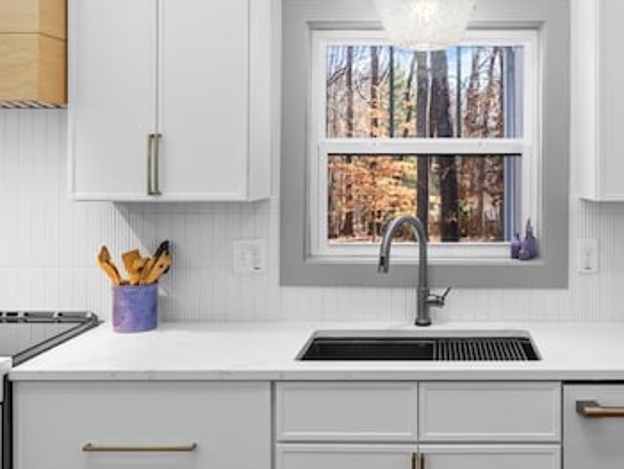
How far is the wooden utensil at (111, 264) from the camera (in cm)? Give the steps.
Opposite edges: (99, 247), (119, 285)
Physical size ≈ 13.3 cm
Size in pixels = √((119 − 99)² + (285 − 247)²) = 43 px
Focal length ≈ 820 px
Depth = focal length × physical size ÷ size in pixels = 820 × 13.3 ÷ 43 = 253.6 cm
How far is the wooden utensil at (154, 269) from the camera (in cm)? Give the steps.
Opposite edges: (167, 250), (154, 283)
Physical size ≈ 11.1 cm
Size in pixels = √((167 − 154)² + (283 − 250)²) = 35 px
Depth = focal length × physical size ÷ size in pixels = 820 × 11.1 ÷ 35 = 260.1 cm
